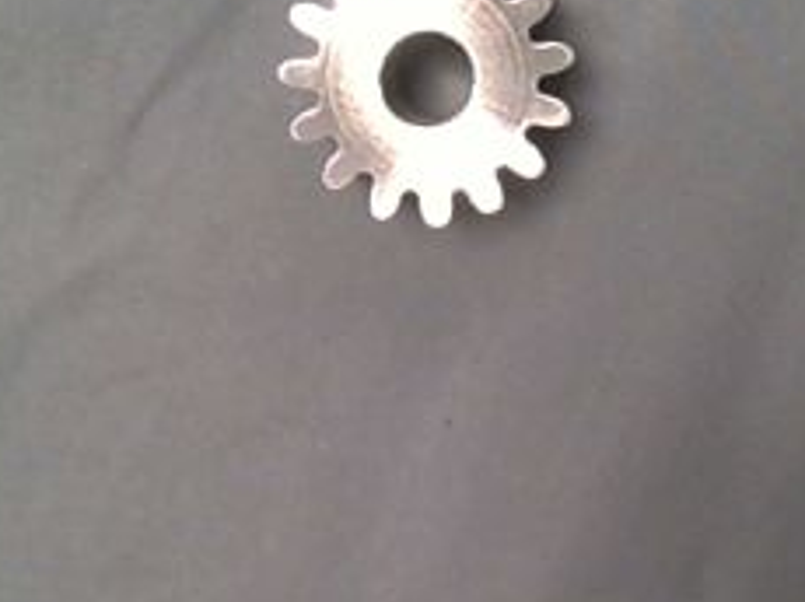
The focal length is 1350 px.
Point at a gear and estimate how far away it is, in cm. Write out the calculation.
Location: (393, 1)
Endpoints: (317, 4), (529, 141)
Apparent size = sqrt((529 - 317)^2 + (141 - 4)^2) = 252 px
Physical size: about 4.5 cm
Depth = focal length * physical size / apparent size = 1350 * 4.5 / 252 = 24.1 cm
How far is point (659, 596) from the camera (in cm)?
28.4
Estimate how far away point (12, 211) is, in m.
0.263
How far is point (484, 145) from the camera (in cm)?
24.6
